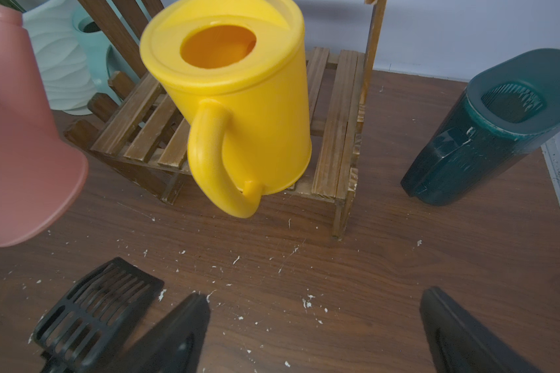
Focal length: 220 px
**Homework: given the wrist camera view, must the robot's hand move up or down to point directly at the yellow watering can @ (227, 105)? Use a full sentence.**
In my own camera frame, to point at the yellow watering can @ (227, 105) I have to go up.

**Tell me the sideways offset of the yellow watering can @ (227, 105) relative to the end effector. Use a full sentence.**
The TCP must translate sideways to align with the yellow watering can @ (227, 105), by 4.4 centimetres left.

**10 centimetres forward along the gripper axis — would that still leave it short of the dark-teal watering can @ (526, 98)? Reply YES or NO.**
YES.

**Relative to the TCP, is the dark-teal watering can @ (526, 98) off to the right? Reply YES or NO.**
YES.

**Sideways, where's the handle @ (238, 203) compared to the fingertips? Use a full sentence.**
The side-to-side move that centers the gripper on the handle @ (238, 203) is 4.8 centimetres left.

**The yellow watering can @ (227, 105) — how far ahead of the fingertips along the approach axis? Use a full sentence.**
Ignoring sideways offset, the yellow watering can @ (227, 105) is ahead of the fingertips along the gripper's pointing direction by 5.9 centimetres.

